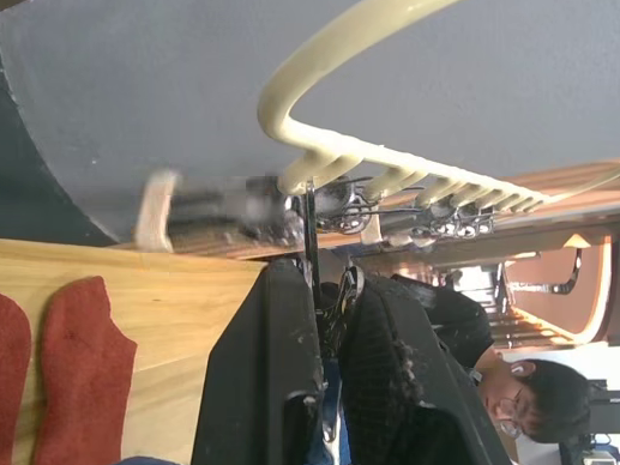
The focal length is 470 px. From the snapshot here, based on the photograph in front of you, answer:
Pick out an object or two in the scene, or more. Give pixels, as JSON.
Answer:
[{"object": "person", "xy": [523, 397]}]

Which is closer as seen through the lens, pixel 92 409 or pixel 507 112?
pixel 92 409

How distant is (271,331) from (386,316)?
20 millimetres

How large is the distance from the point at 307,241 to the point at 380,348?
0.032 m

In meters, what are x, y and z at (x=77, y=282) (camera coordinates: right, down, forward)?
(-0.180, 0.039, 0.353)

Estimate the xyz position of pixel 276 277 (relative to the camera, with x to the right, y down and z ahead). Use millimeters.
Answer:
(-6, 8, 81)

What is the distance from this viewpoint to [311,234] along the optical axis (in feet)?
0.315

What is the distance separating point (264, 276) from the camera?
3.27 inches

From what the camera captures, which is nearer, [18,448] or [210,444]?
[210,444]

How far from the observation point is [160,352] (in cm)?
40.8

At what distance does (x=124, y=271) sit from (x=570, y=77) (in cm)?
64.1

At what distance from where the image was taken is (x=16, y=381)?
0.290 meters

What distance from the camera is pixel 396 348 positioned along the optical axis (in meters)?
0.069

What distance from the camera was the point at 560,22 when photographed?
0.650 meters

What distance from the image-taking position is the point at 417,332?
0.241ft

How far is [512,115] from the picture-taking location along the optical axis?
0.728 meters

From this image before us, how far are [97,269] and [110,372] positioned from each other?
0.084 m

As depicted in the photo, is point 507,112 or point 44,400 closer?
point 44,400
